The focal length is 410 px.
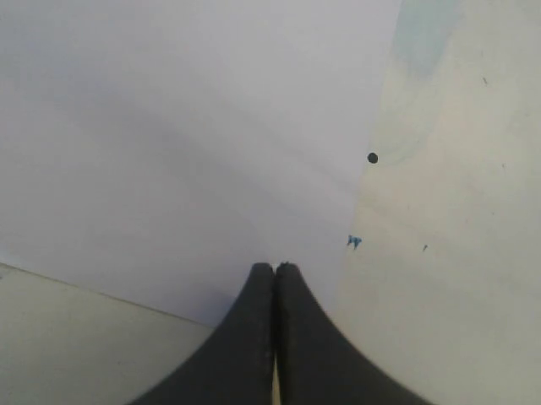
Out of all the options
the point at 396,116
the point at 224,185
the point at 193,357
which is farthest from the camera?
the point at 396,116

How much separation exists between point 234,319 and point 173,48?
3.67 inches

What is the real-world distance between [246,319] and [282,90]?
0.086 metres

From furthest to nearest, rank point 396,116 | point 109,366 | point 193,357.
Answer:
1. point 396,116
2. point 109,366
3. point 193,357

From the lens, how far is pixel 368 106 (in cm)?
15.4

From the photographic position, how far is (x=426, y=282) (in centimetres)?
14.0

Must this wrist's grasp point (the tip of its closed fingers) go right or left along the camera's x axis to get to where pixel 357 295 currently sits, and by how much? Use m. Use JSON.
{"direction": "right", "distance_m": 0.026}

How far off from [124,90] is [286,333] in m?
0.089

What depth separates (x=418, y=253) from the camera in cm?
14.2

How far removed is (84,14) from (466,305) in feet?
0.517

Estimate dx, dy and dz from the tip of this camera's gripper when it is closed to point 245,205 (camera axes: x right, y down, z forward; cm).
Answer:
(-0.9, -2.5, 1.0)

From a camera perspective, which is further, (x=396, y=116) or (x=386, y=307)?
(x=396, y=116)

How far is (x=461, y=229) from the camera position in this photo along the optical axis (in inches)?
5.92

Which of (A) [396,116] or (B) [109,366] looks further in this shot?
(A) [396,116]

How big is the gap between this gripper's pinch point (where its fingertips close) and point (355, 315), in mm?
28

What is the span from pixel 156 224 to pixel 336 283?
0.189ft

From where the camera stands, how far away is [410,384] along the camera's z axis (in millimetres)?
129

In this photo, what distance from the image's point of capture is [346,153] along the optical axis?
0.145m

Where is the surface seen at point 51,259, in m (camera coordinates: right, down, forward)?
(-0.057, 0.020, 0.110)

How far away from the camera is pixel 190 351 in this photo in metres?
0.114

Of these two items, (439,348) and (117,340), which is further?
(439,348)

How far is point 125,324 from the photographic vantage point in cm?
11.1

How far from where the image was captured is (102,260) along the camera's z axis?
11.4 centimetres

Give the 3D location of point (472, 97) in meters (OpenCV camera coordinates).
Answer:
(0.082, -0.035, 0.171)

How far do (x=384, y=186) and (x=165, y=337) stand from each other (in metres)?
0.086

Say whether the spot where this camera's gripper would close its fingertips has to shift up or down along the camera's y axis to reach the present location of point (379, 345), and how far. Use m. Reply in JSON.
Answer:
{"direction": "down", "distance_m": 0.018}

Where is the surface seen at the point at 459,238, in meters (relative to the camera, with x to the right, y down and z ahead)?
(0.067, 0.020, 0.149)
